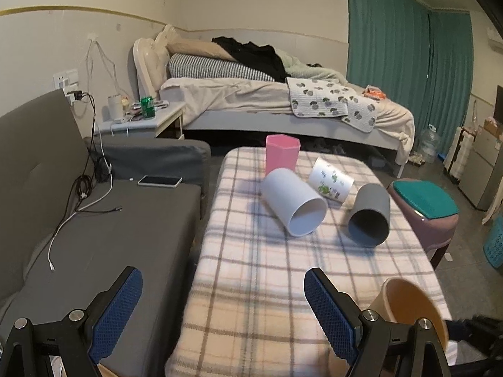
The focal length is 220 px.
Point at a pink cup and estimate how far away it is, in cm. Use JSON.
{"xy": [280, 154], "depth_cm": 37.1}
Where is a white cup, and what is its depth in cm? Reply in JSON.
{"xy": [295, 202], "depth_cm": 29.2}
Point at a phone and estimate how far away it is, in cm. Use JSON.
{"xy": [160, 181], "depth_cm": 82.4}
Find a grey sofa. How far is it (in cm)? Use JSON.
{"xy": [87, 236], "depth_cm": 59.4}
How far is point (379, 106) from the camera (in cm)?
117.0
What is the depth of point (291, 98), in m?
1.272
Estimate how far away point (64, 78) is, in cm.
66.0
